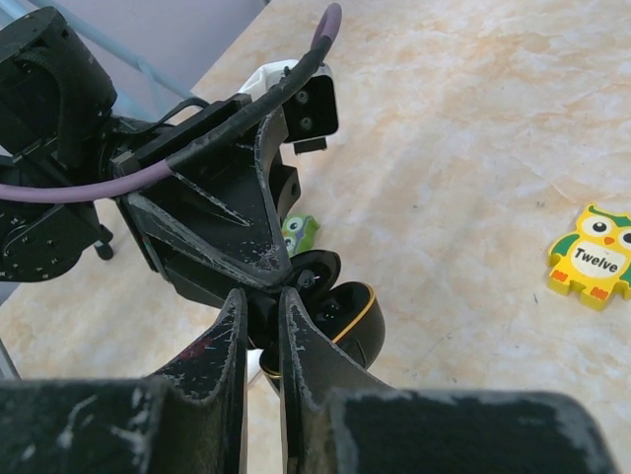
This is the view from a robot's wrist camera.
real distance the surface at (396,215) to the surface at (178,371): 35.2 centimetres
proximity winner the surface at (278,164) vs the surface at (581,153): The surface at (278,164)
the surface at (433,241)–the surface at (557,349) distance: 12.4 centimetres
